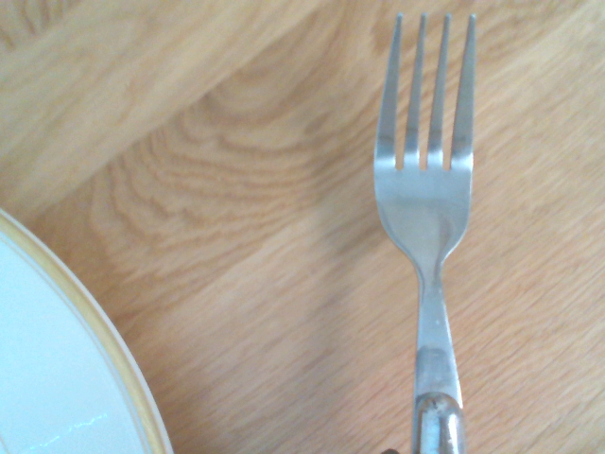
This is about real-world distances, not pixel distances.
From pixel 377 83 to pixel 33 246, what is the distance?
0.375ft

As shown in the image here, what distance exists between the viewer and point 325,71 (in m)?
0.189

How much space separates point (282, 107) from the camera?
0.614ft

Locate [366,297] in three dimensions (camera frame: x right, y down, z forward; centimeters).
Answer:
(1.9, 2.3, 17.6)

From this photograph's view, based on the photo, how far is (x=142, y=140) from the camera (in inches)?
7.40

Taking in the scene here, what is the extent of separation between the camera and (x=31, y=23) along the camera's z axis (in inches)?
7.82

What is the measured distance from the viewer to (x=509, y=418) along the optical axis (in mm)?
168

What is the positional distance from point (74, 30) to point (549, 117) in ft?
0.522

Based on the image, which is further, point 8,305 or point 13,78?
point 13,78

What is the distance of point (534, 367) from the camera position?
0.556 ft

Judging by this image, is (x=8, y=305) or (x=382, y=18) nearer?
(x=8, y=305)

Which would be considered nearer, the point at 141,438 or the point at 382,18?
the point at 141,438

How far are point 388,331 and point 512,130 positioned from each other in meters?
0.074

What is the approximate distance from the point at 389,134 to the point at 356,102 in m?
0.019

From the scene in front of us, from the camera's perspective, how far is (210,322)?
0.178 m

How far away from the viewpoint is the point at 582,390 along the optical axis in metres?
0.167

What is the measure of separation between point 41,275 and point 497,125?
0.142 meters

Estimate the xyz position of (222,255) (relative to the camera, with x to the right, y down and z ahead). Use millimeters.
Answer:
(-26, 11, 181)

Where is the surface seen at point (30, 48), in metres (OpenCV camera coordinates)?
(-0.093, -0.059, 0.197)

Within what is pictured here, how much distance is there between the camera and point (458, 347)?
17.2 centimetres

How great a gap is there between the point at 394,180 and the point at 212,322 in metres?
0.071
